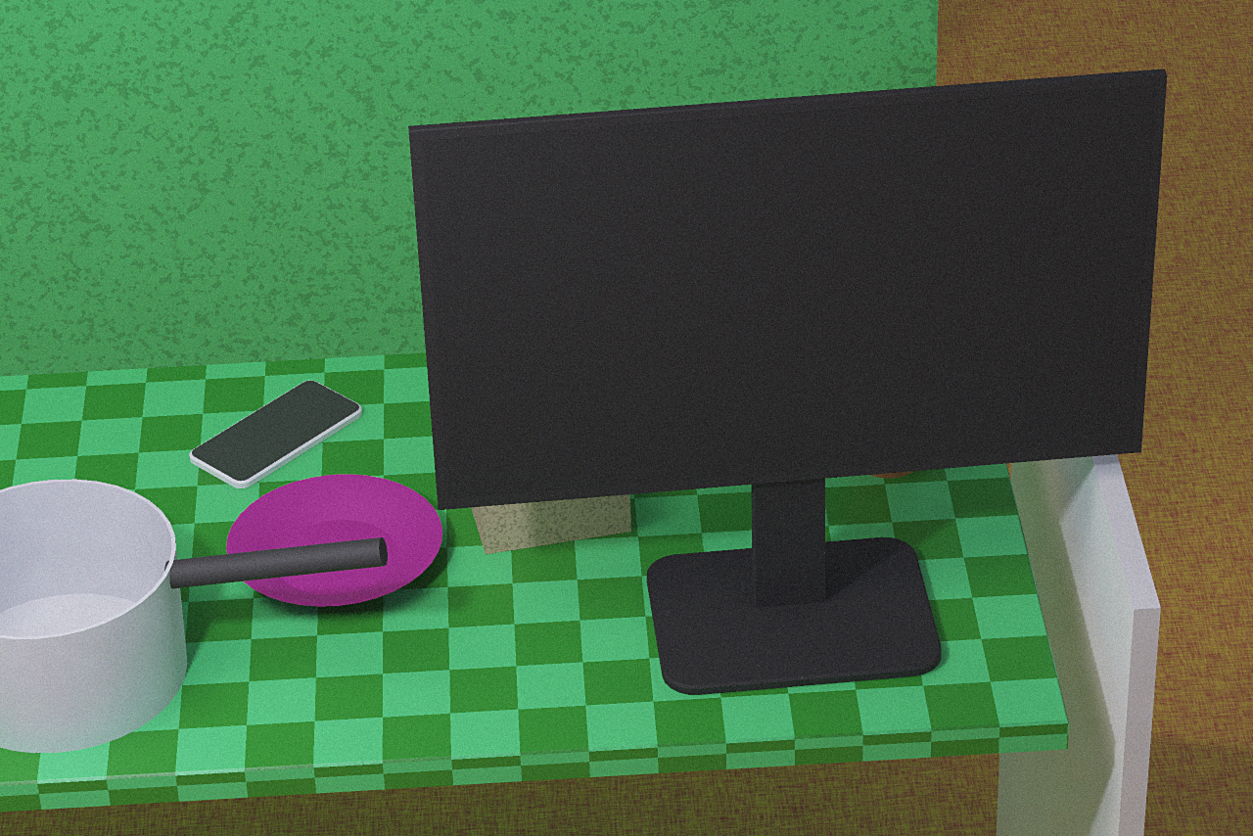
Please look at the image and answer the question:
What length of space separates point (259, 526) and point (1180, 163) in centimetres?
219.9

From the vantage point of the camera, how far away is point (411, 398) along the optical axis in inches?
120.15

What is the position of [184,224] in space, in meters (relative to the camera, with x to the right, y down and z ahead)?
(-0.433, -0.189, 3.430)

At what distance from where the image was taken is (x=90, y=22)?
329.4 centimetres

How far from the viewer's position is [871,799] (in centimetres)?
374.2

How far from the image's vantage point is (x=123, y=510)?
9.101 feet

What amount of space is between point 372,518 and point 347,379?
21.4 cm

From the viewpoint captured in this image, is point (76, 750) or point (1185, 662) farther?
point (1185, 662)

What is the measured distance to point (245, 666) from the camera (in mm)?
2762

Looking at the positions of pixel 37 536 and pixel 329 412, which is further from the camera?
pixel 329 412

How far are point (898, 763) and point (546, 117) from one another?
1459 mm

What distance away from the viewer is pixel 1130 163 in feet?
8.415

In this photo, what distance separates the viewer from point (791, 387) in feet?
8.701

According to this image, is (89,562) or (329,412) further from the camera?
(329,412)

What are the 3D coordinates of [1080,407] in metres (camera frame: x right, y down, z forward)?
(0.348, -0.008, 2.689)

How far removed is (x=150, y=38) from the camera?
3308mm

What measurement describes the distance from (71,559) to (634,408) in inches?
19.58
